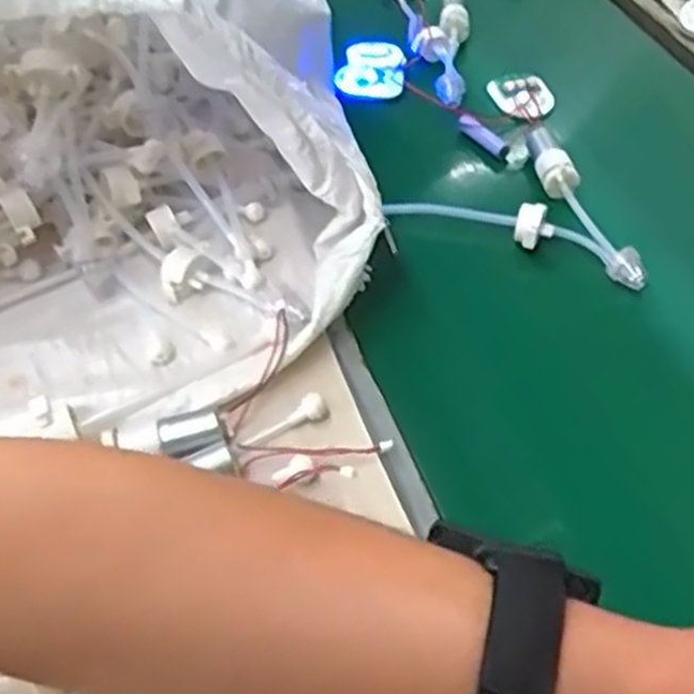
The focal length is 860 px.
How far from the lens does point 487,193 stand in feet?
2.237

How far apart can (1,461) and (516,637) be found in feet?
0.539

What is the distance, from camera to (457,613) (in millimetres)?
266

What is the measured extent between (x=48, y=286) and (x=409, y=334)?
0.770ft

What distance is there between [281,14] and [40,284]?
24.3 cm

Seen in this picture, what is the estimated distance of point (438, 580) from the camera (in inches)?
10.67

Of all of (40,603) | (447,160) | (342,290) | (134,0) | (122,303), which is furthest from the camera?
(447,160)

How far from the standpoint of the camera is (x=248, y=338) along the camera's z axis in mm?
530

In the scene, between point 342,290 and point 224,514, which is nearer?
point 224,514

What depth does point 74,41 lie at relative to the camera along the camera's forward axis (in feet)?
1.877

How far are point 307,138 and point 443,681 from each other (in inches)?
12.91

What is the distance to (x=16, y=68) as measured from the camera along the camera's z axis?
0.550 m

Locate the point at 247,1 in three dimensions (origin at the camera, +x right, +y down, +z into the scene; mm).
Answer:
(-65, -228, 562)

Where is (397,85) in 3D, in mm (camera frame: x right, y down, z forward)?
(44, -231, 740)

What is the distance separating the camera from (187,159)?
0.604 m

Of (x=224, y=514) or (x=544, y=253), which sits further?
(x=544, y=253)

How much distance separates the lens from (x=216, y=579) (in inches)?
10.83

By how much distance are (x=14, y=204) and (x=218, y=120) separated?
18.1 cm

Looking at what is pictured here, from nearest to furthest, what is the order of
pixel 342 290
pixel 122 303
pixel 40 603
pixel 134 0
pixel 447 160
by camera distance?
pixel 40 603 → pixel 134 0 → pixel 342 290 → pixel 122 303 → pixel 447 160

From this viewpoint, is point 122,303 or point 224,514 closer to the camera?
point 224,514

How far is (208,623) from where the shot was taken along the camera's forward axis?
0.897ft

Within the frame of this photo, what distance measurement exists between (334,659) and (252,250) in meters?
0.348

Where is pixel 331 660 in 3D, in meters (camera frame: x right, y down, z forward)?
(-0.003, 0.093, 0.270)
